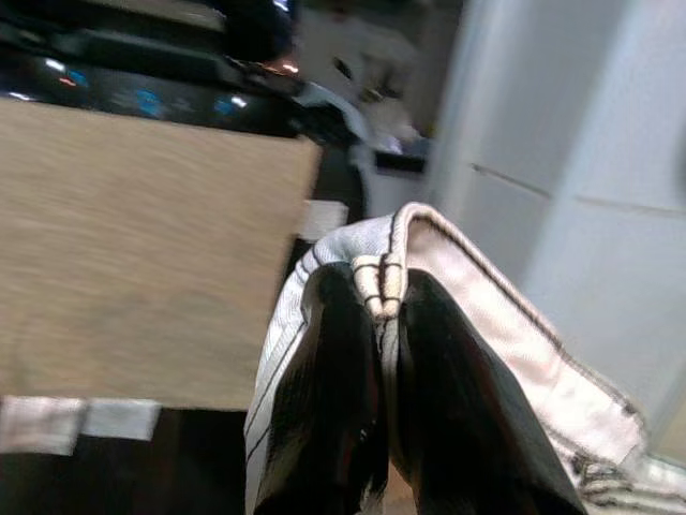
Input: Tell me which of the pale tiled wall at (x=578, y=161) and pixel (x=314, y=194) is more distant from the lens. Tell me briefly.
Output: pixel (x=314, y=194)
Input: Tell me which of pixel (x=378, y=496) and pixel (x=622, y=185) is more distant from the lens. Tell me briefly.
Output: pixel (x=622, y=185)
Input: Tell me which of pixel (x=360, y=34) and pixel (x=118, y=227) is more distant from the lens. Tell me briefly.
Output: pixel (x=360, y=34)
